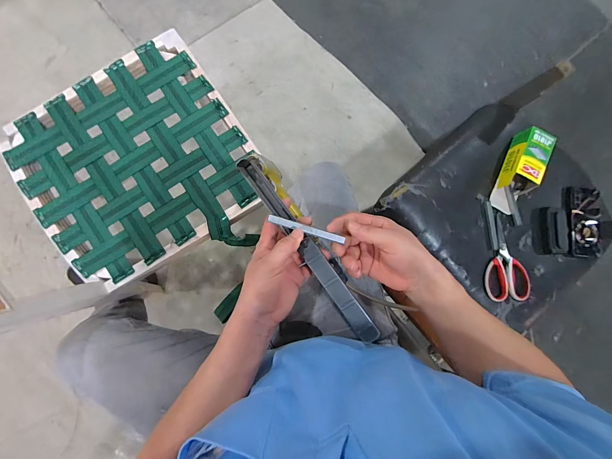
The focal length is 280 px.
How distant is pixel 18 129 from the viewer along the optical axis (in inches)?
23.81

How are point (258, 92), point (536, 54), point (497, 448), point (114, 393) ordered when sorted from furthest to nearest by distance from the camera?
point (536, 54) > point (258, 92) > point (114, 393) > point (497, 448)

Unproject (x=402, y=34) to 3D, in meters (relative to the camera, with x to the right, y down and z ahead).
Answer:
(0.398, -0.807, 1.172)

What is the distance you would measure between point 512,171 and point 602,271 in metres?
0.989

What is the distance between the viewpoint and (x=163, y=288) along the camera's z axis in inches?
39.42

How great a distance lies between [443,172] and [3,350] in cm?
145.7

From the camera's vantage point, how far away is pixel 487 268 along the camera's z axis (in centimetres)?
63.3

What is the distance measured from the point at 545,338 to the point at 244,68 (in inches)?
63.43

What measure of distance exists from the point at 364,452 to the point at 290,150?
1.010m

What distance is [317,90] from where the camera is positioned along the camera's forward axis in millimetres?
1145

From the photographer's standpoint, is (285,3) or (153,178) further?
(285,3)

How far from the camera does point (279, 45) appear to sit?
3.717ft

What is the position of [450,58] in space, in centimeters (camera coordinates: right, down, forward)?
(61.2, -72.9, 120.3)

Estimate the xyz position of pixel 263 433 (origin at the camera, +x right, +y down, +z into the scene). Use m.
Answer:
(-0.039, 0.189, 0.261)

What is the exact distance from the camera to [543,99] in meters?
1.204

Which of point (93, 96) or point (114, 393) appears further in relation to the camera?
point (93, 96)

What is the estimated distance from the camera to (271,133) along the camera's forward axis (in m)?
1.096

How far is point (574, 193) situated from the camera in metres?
0.651

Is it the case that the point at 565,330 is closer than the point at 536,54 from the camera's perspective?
Yes

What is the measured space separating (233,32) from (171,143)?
2.503 ft

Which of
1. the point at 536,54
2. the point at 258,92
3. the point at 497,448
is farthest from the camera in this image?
the point at 536,54

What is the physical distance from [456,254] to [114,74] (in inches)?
34.12

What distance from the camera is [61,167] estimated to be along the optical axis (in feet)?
1.985
